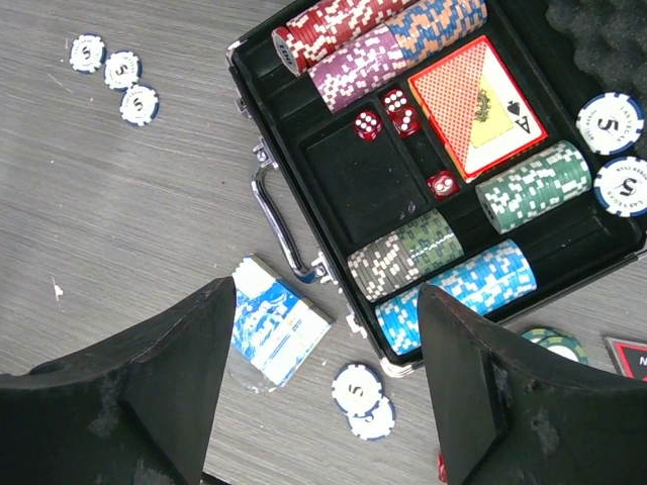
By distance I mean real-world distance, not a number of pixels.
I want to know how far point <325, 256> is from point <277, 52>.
18.1 centimeters
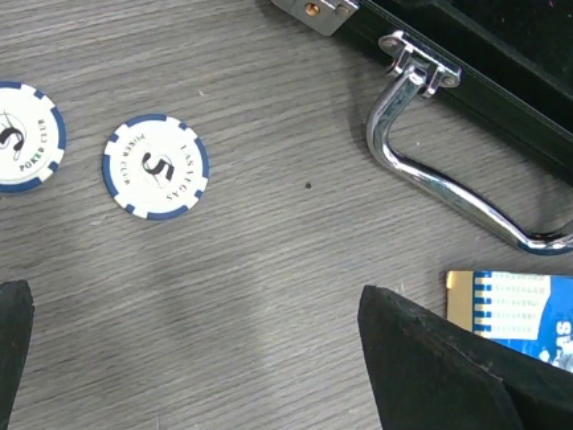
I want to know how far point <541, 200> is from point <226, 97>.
15.3 centimeters
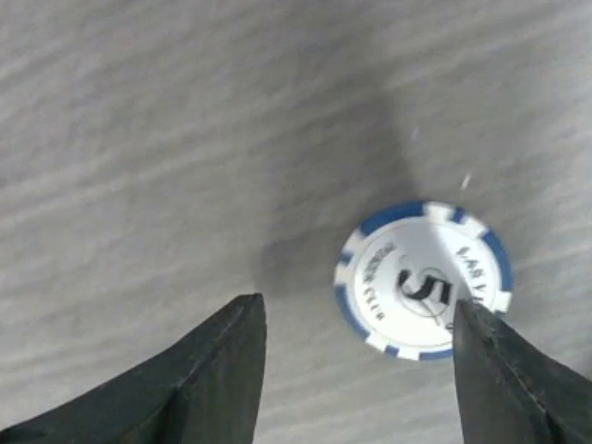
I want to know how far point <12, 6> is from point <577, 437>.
13.1 centimeters
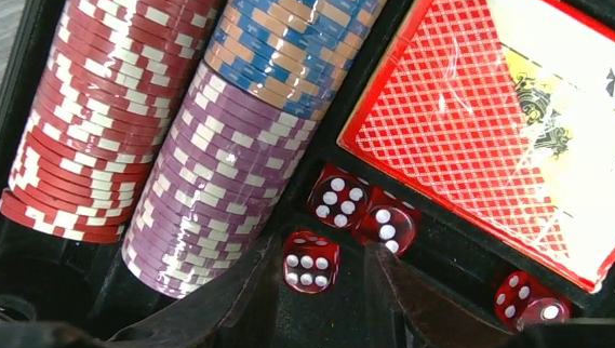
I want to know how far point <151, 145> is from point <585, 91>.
13.0 centimeters
